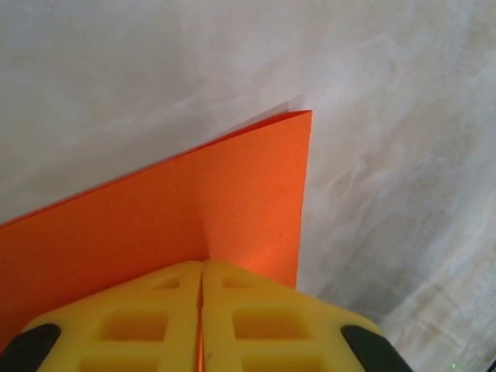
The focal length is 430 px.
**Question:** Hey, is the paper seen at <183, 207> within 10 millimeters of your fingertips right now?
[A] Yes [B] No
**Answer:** B

